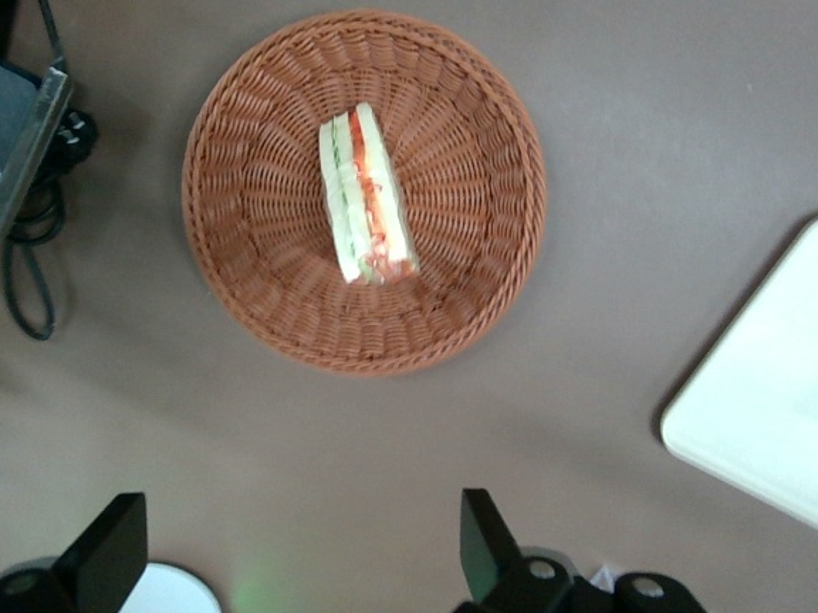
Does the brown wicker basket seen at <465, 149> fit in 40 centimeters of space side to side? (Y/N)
Y
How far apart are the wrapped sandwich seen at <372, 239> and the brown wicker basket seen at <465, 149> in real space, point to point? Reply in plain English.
Straight-line distance, the wrapped sandwich seen at <372, 239> to the brown wicker basket seen at <465, 149>: 14.0 centimeters.
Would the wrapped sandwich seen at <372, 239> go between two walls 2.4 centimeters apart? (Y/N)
N
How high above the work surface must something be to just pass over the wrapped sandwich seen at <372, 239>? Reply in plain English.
The top of the wrapped sandwich seen at <372, 239> is 13.0 centimeters above the work surface.
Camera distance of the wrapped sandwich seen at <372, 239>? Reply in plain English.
The wrapped sandwich seen at <372, 239> is at a depth of 38.3 centimeters.
